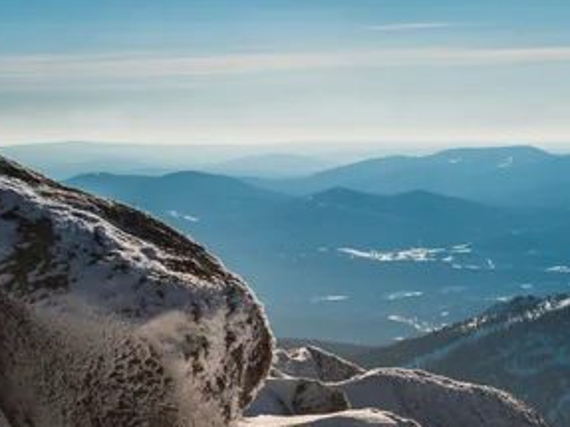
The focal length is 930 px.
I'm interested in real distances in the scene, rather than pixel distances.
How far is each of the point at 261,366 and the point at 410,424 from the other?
10.7 m

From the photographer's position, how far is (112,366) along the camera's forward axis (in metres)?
12.1

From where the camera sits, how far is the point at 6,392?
12812 mm

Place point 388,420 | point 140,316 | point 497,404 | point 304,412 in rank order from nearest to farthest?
point 140,316, point 388,420, point 304,412, point 497,404

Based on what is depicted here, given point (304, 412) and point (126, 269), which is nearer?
point (126, 269)

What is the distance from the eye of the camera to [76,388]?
12285 mm

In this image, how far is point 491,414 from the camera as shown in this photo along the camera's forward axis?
35077 mm

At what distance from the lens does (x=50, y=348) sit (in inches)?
486

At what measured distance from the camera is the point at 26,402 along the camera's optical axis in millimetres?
12680

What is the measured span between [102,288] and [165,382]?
1.46 m

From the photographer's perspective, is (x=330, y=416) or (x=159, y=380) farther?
(x=330, y=416)

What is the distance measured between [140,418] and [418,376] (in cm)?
2637

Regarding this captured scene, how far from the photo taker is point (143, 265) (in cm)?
1261

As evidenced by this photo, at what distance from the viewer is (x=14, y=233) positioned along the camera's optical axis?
12.9 metres

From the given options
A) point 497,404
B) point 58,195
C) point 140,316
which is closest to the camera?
point 140,316

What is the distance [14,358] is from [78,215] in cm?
220

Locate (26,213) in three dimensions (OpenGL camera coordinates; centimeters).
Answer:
(-360, -1, -1318)

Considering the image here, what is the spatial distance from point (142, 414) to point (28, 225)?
10.1 feet

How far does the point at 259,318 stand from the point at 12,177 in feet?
14.7

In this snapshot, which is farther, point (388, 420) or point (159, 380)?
point (388, 420)

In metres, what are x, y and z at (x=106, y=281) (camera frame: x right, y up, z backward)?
(-2.32, -0.88, -12.19)

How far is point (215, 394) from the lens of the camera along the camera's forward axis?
12442 millimetres

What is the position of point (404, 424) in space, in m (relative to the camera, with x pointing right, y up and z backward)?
(2.96, -5.23, -22.92)
